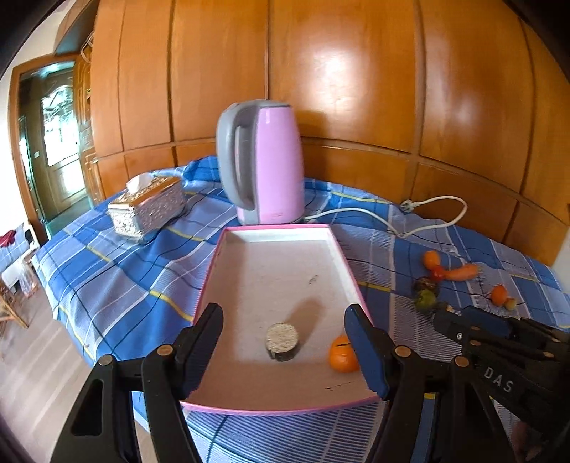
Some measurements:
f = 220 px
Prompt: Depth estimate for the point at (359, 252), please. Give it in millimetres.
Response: 363 millimetres

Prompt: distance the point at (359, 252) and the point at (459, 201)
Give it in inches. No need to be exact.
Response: 15 inches

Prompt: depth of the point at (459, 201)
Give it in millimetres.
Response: 435 millimetres

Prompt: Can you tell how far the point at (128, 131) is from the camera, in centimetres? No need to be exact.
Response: 67 centimetres

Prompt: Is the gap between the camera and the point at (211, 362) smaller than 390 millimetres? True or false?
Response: true

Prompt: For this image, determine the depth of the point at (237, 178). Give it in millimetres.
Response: 321 millimetres

